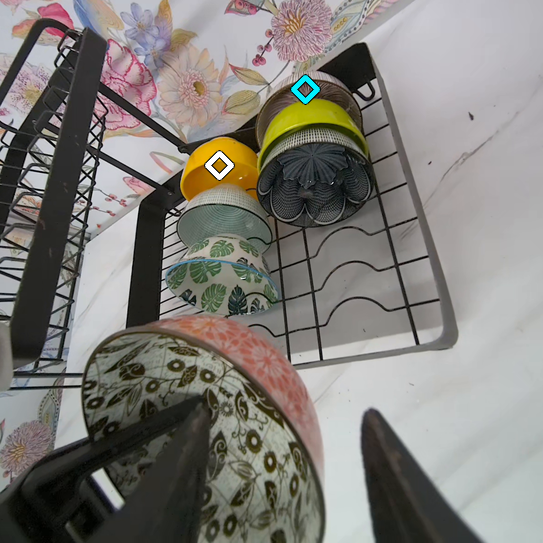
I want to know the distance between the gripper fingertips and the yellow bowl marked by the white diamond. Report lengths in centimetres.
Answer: around 30.7 cm
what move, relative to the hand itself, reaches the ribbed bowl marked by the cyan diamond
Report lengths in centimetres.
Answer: 2.7 cm right; 8.5 cm up; 26.9 cm forward
